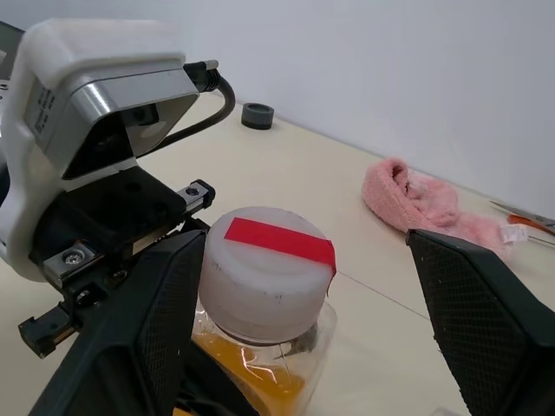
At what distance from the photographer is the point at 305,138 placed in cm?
64.4

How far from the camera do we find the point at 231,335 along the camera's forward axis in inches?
4.35

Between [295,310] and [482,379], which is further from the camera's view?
[295,310]

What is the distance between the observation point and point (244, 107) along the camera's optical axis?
2.068 ft

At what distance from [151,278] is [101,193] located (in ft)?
0.257

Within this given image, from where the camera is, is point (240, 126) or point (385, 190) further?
point (240, 126)

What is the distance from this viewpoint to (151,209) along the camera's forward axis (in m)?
0.135

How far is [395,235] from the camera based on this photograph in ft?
1.368

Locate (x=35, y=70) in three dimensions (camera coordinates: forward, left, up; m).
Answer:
(0.089, 0.062, 0.036)

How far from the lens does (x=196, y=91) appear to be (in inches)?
4.34

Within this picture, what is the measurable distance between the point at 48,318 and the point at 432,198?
42.0cm

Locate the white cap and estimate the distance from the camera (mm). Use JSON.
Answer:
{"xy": [266, 269], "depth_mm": 96}

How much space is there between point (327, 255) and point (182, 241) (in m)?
0.044

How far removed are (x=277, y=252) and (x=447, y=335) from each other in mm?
48

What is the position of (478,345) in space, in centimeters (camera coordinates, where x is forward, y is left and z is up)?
(6.9, -4.2, -2.8)

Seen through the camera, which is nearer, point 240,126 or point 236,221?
point 236,221

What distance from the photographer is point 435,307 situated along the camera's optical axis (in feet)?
0.284

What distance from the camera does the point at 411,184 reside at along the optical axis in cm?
41.4
